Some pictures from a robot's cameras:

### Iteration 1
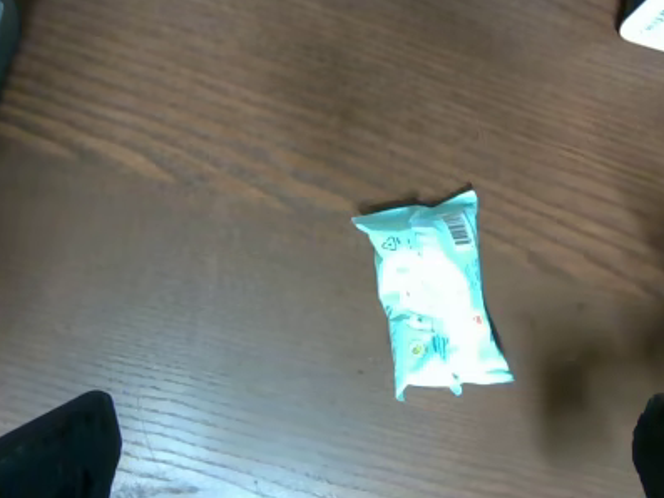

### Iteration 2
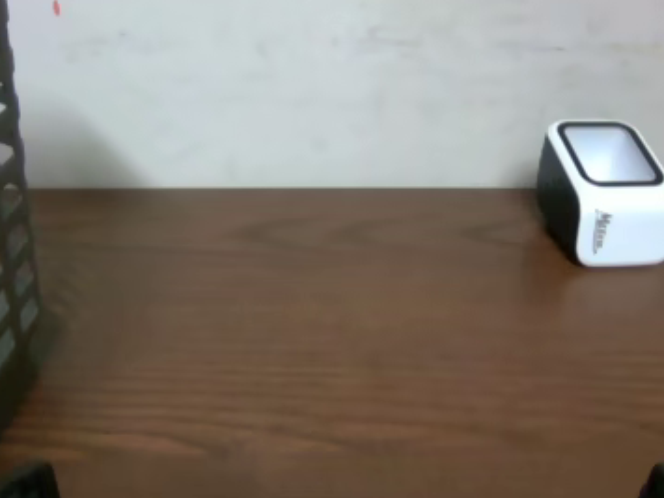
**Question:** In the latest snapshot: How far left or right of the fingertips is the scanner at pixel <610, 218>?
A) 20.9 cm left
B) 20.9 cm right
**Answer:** B)

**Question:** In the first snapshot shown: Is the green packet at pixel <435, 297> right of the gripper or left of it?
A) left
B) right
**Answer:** B)

